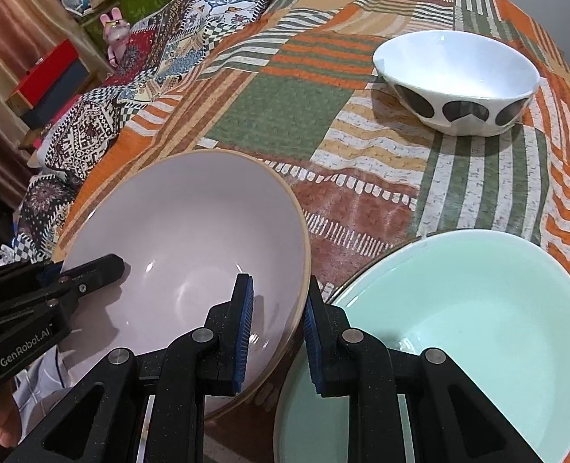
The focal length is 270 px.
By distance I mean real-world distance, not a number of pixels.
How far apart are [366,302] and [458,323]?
0.06 m

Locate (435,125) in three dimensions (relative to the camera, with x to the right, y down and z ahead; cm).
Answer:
(11.1, -7.6, 16.7)

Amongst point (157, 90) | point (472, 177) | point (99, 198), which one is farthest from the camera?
point (157, 90)

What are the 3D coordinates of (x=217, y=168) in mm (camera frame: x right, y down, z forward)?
(-40, -37, 155)

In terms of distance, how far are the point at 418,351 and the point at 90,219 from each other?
21.7 cm

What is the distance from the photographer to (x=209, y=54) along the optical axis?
17.79 inches

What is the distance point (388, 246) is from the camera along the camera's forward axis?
0.15 meters

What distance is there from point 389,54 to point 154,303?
0.27 m

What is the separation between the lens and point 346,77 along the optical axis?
230mm

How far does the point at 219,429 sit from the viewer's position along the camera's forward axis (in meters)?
0.12

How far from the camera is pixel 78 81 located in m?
0.63

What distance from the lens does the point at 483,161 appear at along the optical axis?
0.498ft

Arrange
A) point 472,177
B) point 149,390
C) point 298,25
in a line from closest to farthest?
point 149,390 → point 472,177 → point 298,25

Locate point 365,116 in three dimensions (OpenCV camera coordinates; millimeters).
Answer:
(67, -94, 204)

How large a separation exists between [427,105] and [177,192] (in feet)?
0.58

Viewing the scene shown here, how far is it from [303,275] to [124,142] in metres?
0.34

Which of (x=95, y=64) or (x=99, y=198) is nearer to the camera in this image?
(x=99, y=198)

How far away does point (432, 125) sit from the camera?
6.76 inches

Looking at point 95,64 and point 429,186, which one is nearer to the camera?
point 429,186

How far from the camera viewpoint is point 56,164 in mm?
470

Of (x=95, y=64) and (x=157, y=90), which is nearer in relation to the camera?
(x=157, y=90)

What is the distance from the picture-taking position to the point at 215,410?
3.32 inches

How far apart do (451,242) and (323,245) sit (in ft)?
0.25
